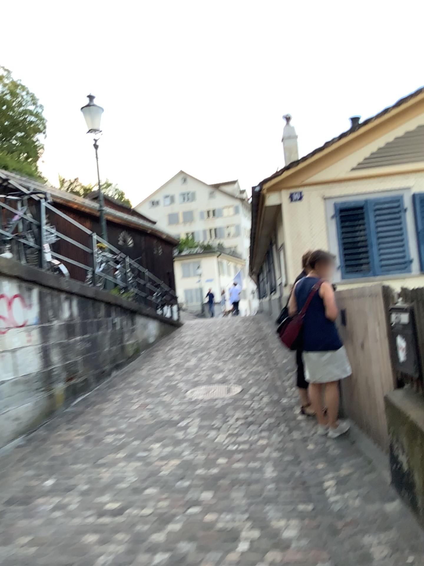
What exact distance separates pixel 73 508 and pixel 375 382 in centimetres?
212

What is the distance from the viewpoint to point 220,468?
347 cm

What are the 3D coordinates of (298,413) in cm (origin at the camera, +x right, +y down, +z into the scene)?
(86, 134, 461)

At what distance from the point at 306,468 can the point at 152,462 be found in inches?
47.0

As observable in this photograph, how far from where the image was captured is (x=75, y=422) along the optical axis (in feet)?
16.2

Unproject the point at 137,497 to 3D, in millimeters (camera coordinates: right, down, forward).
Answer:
(-487, 1448, 3082)

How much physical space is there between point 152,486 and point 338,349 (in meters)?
1.89

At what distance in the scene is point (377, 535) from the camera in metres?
2.43

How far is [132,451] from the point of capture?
3.95 meters

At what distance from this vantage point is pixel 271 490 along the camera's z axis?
121 inches

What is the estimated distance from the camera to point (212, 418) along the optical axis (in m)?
4.70

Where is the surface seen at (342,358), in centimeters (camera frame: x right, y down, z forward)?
(114, 70, 407)

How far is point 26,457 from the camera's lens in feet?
12.9

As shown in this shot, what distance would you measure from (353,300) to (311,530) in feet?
5.87

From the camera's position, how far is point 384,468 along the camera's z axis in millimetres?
3102

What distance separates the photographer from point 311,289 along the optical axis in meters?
4.06
